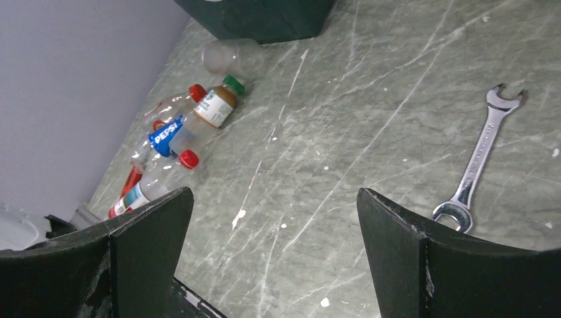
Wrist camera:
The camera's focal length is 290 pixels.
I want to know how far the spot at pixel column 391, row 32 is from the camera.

41.7 centimeters

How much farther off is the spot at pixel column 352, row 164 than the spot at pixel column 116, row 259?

28.0 centimeters

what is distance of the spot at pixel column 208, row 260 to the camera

42.6 centimeters

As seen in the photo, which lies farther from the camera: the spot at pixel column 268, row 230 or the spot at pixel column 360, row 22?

the spot at pixel column 360, row 22

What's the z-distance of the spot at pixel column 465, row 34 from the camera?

35.2 centimeters

